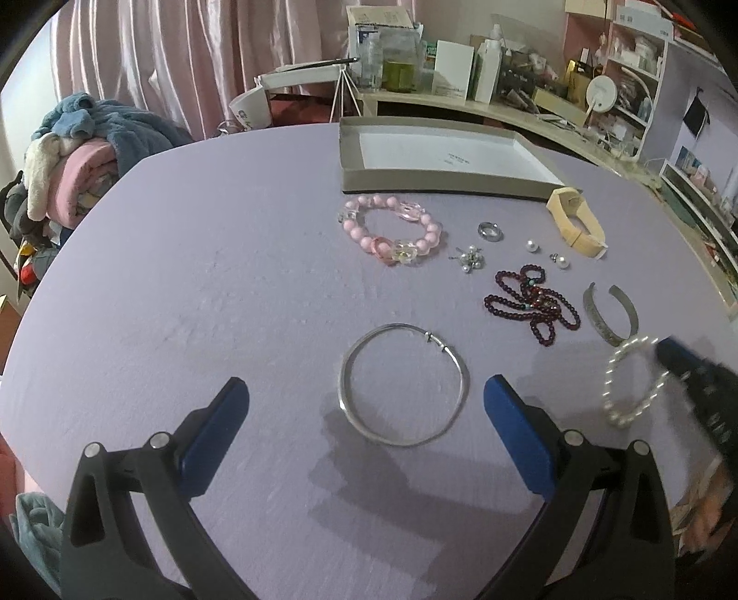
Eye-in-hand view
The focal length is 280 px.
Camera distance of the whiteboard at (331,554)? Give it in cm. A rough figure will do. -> I don't see any whiteboard in this image.
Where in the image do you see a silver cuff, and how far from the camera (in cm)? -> (609,314), 18 centimeters
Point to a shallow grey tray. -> (438,185)
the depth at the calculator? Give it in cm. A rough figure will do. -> I can't answer that: there isn't a calculator in the photo.
